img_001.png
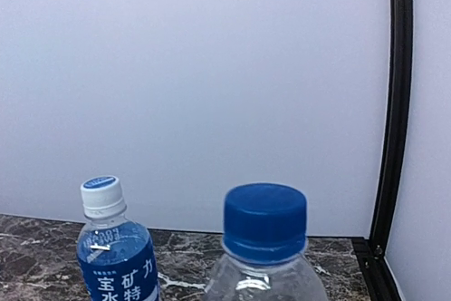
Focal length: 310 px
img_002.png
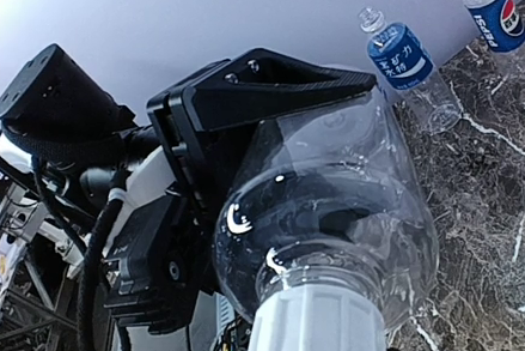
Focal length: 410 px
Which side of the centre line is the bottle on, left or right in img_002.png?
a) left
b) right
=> b
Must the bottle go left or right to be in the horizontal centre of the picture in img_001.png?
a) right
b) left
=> a
